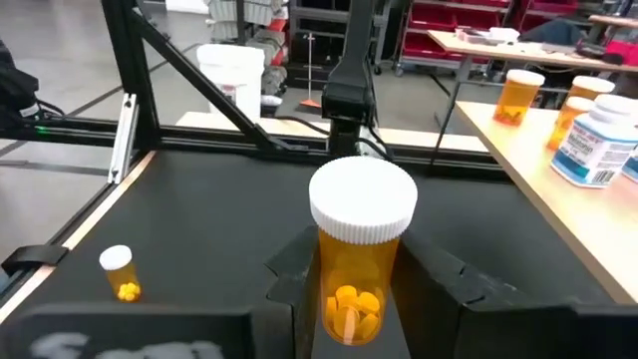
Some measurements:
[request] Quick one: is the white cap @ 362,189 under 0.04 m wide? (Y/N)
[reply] Y
